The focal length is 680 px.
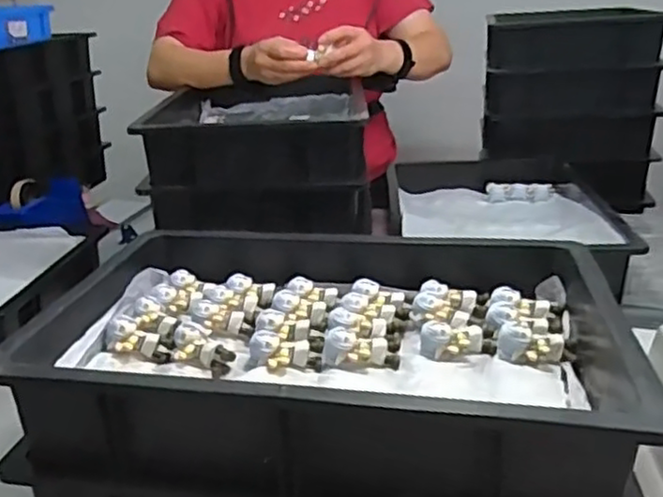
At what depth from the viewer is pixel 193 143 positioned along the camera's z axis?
2.865 feet

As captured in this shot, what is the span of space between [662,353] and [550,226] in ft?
1.55

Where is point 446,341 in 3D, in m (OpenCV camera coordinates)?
(0.095, 0.078, 0.585)

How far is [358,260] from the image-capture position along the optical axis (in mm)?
732

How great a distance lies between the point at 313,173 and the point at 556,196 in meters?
0.52

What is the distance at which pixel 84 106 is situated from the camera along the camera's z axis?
1.44m

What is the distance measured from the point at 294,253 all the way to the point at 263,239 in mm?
37

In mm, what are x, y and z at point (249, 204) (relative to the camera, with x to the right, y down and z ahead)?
(-109, -57, 894)

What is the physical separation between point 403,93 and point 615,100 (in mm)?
1250

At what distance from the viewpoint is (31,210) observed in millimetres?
1098

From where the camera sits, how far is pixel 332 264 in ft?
2.41

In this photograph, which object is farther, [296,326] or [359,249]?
[359,249]

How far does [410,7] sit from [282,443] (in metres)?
1.05

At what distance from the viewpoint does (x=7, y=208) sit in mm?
1088

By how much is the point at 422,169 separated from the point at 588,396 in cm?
82.9

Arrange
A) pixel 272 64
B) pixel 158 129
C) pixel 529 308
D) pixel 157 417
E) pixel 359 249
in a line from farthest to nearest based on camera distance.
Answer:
pixel 272 64, pixel 158 129, pixel 359 249, pixel 529 308, pixel 157 417

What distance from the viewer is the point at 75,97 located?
141.7cm

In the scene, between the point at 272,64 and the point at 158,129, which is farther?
the point at 272,64

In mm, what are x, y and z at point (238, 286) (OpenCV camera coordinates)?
(-95, 38, 682)

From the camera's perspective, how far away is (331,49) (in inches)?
41.41

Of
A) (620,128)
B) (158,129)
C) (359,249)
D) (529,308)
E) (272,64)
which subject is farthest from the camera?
(620,128)

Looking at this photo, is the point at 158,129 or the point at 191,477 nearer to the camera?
the point at 191,477

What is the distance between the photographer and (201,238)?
72.3 centimetres
